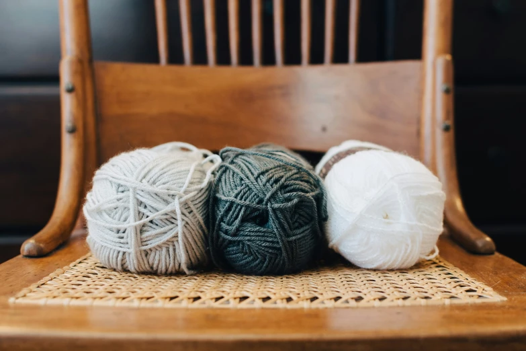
- the ball of yarn at [151, 210] distance from lens: 19 in
- camera depth of the dark green yarn ball at [265, 211]: 19 in
- sensor-to-surface at [413, 68] distance: 25 in
- farther of the surface at [330, 97] and the surface at [163, 172]: The surface at [330, 97]
